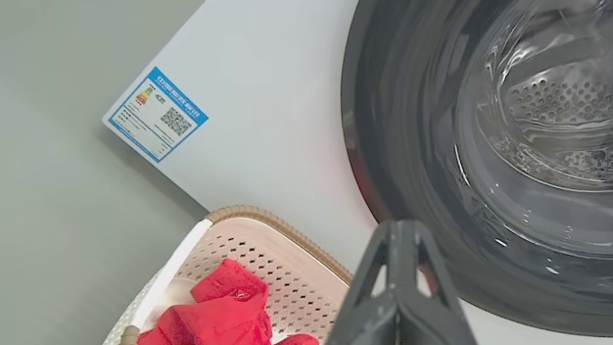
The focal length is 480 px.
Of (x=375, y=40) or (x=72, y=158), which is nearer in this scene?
(x=375, y=40)

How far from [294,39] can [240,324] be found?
0.28 metres

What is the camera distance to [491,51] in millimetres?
382

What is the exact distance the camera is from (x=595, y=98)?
0.40m

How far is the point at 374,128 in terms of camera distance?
1.366 ft

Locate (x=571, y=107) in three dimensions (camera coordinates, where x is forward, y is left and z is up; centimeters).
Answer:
(40.6, -24.0, 6.1)

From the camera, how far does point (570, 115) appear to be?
41.0 centimetres

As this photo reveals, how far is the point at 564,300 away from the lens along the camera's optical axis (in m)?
0.46

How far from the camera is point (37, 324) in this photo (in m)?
0.44

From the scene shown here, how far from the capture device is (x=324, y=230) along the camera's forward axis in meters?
0.51

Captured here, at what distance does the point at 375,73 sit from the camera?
39.5 cm

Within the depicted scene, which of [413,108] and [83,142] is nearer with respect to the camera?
[413,108]

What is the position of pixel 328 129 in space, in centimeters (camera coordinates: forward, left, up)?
(45.7, -2.2, 4.0)

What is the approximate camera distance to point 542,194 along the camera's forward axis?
0.45m

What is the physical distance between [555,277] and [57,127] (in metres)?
0.55

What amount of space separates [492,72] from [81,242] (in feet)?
1.38

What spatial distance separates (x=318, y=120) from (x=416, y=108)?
3.76 inches

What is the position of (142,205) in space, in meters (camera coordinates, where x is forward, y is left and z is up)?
(0.572, 0.181, -0.038)

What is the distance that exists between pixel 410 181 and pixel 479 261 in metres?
0.12

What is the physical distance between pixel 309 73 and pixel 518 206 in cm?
24.3
